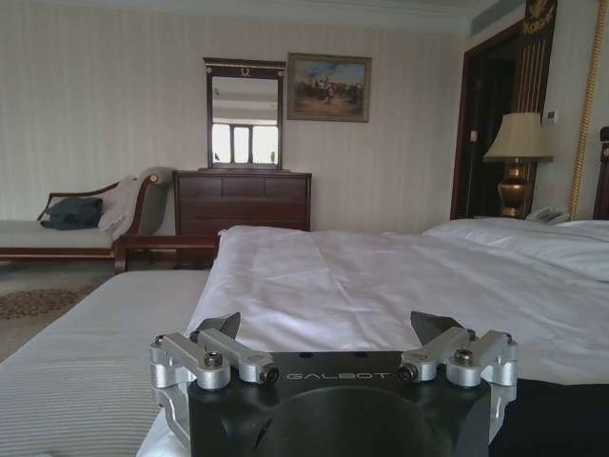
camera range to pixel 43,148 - 3.3 m
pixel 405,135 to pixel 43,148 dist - 3.4 m
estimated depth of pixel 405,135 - 3.7 m
